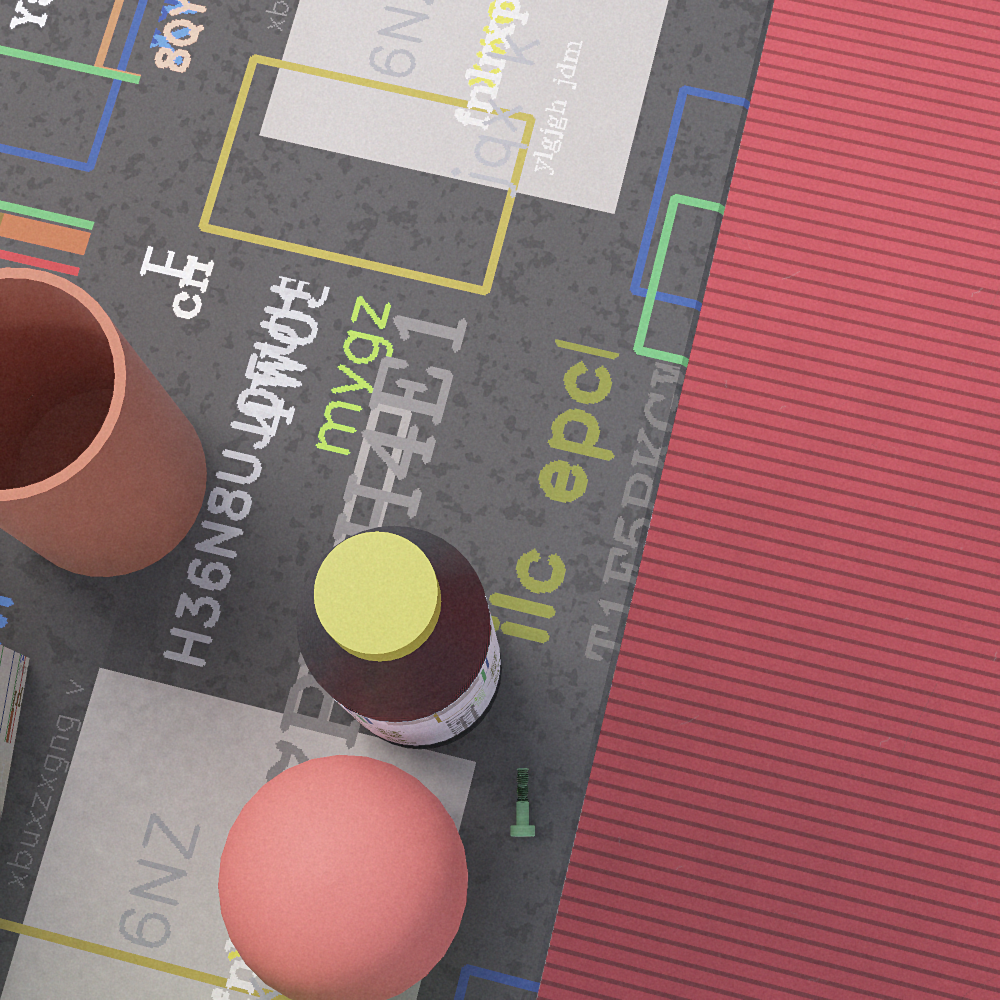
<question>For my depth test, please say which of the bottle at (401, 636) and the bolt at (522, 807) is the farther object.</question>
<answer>The bolt</answer>
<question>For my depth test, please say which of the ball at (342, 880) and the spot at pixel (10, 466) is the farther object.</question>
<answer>The spot at pixel (10, 466)</answer>
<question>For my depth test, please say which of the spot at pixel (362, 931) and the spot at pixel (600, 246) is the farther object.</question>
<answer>The spot at pixel (600, 246)</answer>
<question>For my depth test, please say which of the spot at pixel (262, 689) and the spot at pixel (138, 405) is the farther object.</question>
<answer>The spot at pixel (262, 689)</answer>
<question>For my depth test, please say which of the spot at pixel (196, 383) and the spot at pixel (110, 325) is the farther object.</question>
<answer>The spot at pixel (196, 383)</answer>
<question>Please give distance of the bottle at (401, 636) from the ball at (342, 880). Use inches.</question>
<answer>3.6in</answer>
